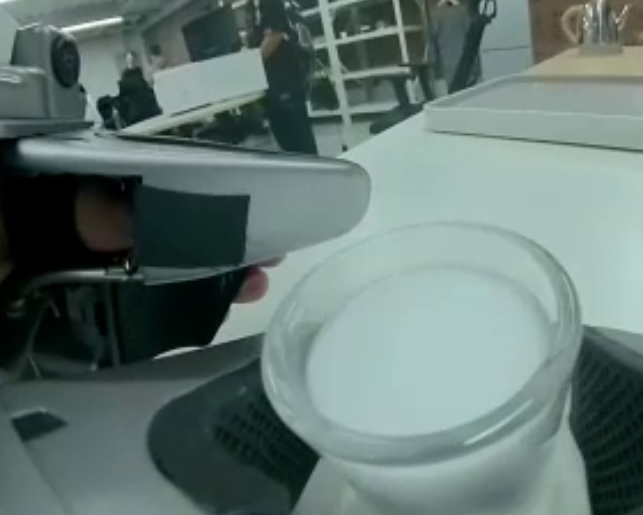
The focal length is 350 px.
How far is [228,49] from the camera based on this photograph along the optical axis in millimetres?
3803

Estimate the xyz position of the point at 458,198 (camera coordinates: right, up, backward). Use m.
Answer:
(0.104, 0.043, -0.255)

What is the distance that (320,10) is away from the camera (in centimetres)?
344.8

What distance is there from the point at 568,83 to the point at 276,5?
1926 millimetres

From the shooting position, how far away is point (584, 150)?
0.249 meters

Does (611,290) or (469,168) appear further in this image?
(469,168)

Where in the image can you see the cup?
(430, 387)

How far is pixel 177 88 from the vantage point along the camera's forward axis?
1894 mm

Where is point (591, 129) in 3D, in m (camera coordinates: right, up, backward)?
(0.249, 0.112, -0.243)

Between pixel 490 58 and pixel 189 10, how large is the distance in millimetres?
5683

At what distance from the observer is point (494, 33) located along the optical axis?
7.848 ft

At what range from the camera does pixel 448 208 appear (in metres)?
0.249

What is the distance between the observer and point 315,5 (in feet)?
12.292

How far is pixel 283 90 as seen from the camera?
2.092m

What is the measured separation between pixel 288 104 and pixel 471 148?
203.6 centimetres

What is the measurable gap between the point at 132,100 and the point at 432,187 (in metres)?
3.827

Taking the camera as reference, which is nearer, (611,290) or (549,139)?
(611,290)

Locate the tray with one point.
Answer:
(591,118)
